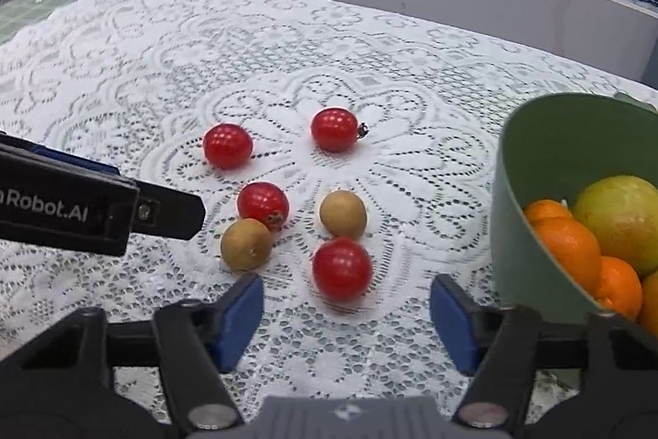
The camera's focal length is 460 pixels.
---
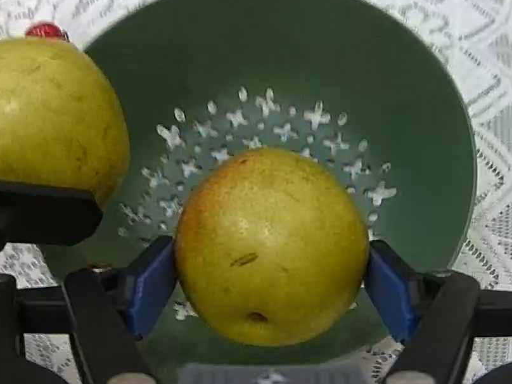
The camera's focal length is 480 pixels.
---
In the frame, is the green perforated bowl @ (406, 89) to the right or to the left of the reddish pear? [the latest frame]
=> right
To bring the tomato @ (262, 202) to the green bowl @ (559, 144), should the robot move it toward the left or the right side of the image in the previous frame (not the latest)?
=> right
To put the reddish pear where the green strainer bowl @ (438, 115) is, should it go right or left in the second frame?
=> right
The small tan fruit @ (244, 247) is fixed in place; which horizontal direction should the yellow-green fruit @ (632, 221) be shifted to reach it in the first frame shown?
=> left
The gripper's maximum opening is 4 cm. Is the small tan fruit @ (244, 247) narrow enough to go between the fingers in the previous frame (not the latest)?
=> yes
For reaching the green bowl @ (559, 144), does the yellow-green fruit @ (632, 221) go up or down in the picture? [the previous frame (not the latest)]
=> up
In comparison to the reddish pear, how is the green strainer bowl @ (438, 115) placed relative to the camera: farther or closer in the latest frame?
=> farther
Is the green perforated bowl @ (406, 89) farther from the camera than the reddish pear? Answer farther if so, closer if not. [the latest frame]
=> farther
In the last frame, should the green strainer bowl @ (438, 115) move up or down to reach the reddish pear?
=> down
